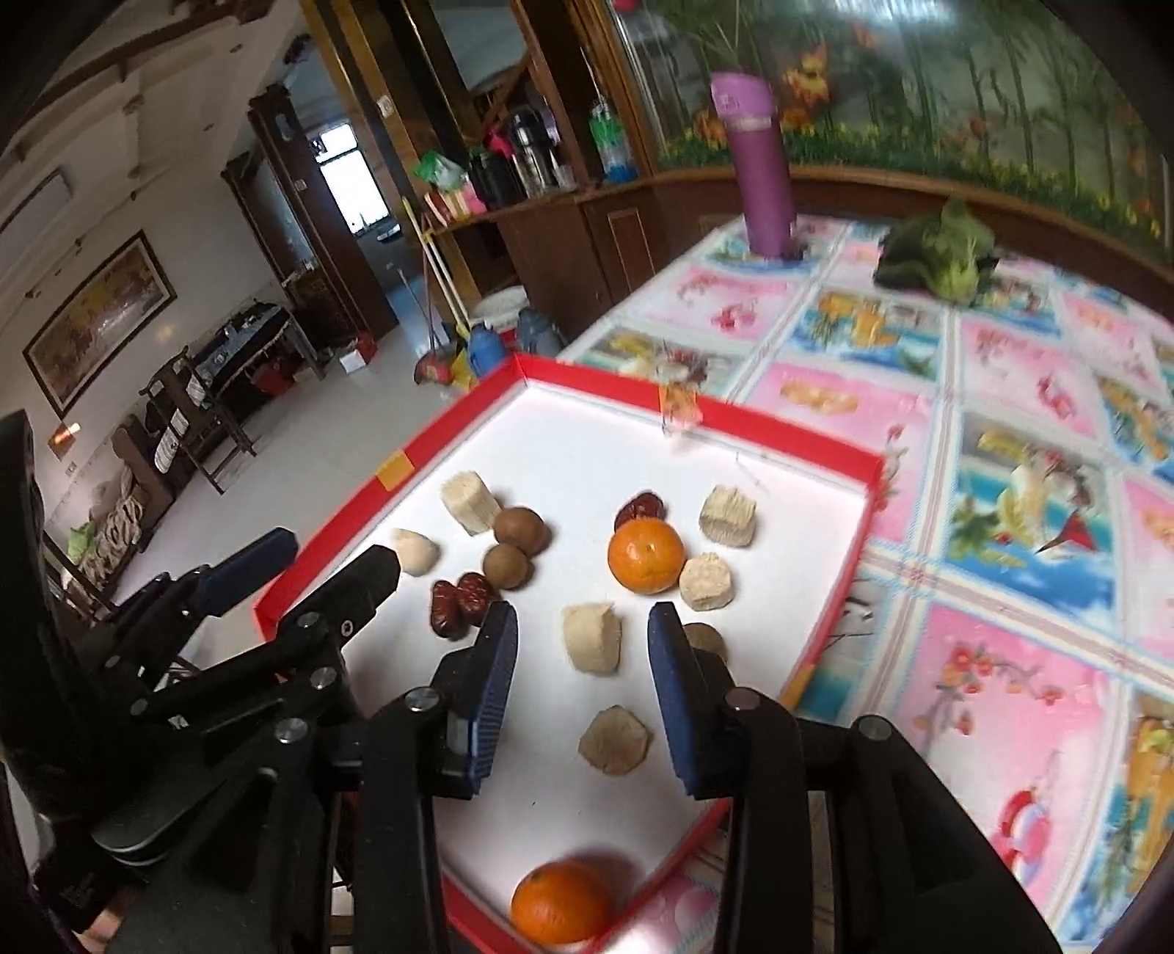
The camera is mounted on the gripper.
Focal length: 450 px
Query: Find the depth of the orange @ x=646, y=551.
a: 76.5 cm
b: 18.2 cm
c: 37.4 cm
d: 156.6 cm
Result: b
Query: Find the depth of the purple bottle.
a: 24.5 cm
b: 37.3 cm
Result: b
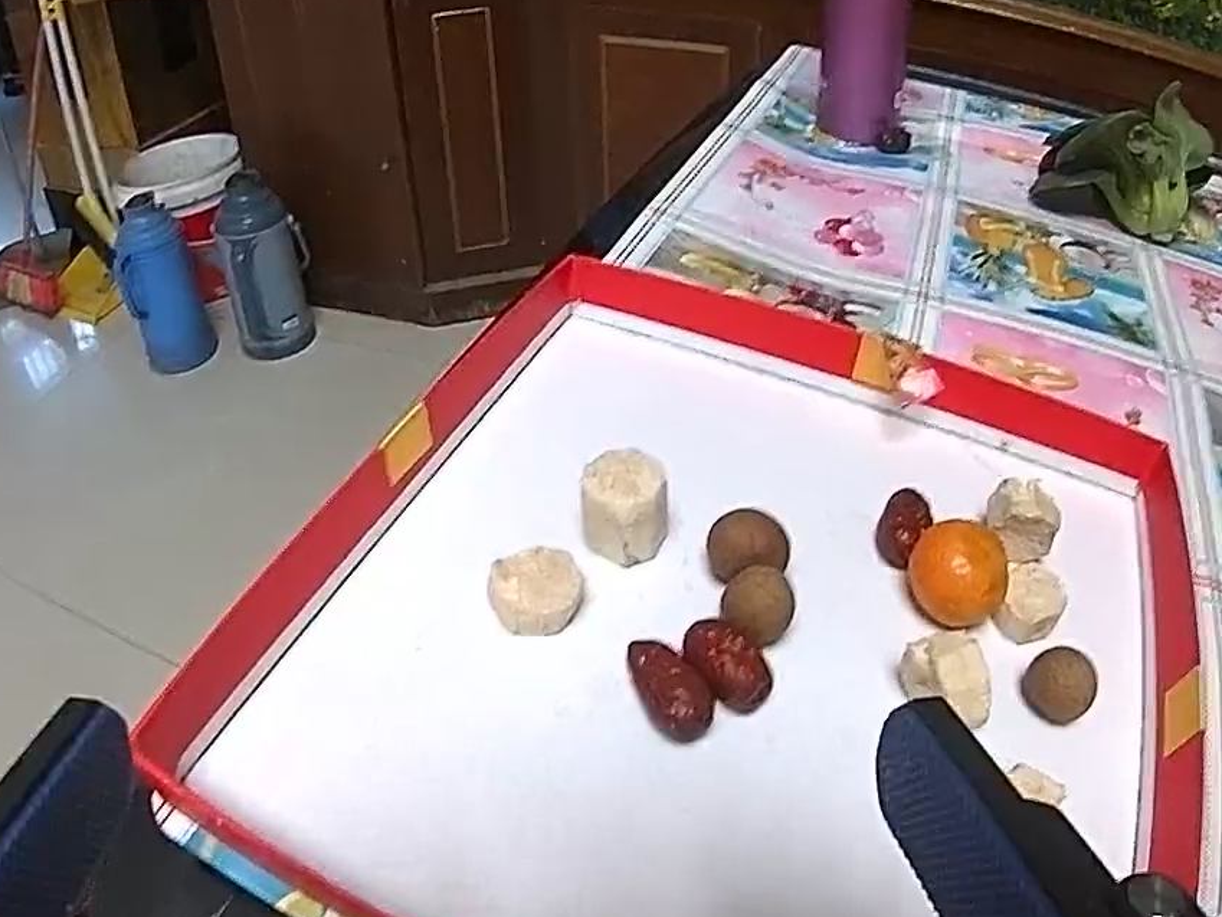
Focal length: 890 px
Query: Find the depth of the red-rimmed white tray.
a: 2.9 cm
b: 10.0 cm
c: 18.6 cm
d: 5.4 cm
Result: c
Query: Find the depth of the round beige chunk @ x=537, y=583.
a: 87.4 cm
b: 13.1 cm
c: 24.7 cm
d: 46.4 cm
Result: c
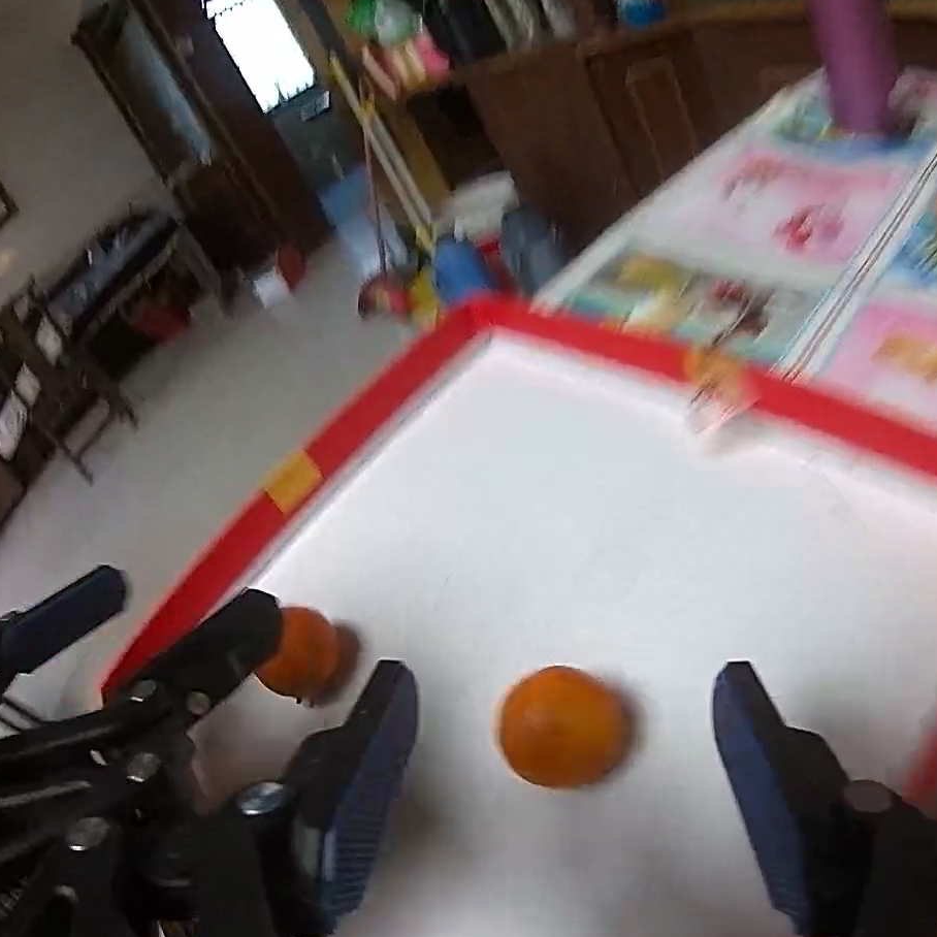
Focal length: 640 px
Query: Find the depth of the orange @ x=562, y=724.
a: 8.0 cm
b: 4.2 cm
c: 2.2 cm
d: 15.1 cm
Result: d
